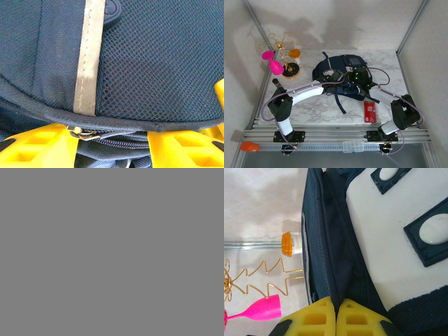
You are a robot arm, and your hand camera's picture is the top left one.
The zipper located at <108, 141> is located 1.3cm from the end effector's fingertips.
